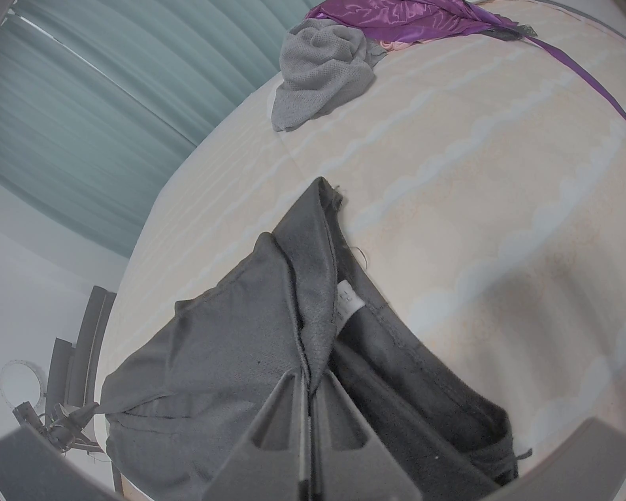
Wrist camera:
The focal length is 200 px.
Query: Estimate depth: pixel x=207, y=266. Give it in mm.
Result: 231 mm
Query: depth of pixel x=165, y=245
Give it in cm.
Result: 40.6 cm
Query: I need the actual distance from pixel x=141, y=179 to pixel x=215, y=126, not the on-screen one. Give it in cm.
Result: 77.3 cm
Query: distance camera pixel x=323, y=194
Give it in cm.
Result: 13.9 cm
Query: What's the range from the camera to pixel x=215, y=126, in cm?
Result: 122.8 cm
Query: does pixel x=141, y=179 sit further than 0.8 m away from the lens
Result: Yep
